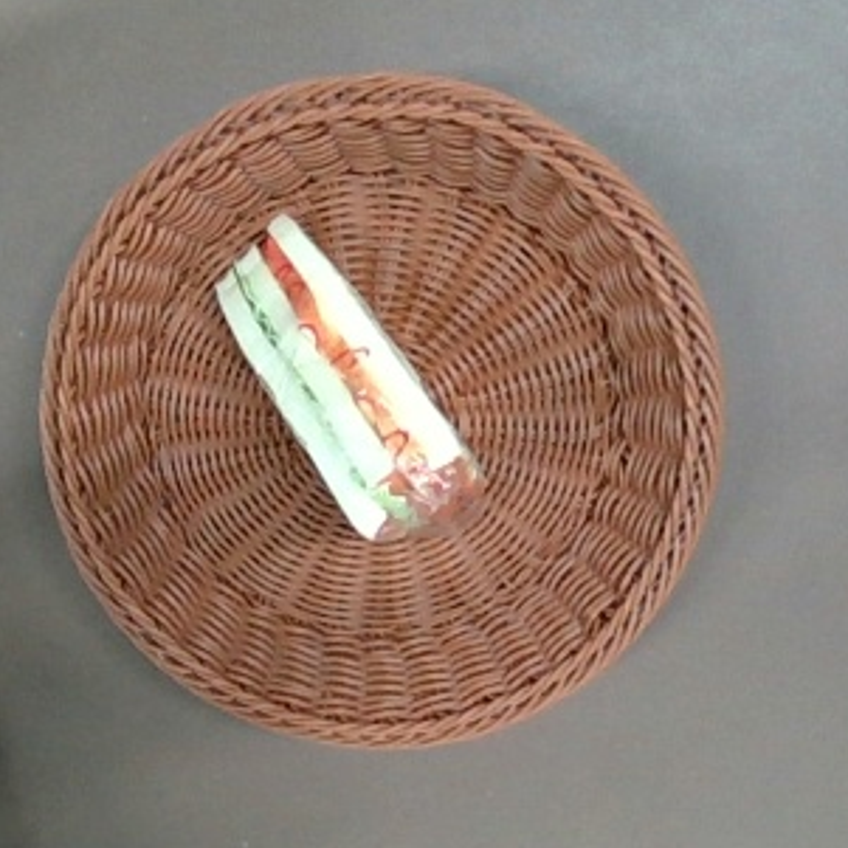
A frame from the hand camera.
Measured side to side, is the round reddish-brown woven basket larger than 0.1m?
Yes
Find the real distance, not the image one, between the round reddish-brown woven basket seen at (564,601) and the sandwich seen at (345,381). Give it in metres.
About 0.164m
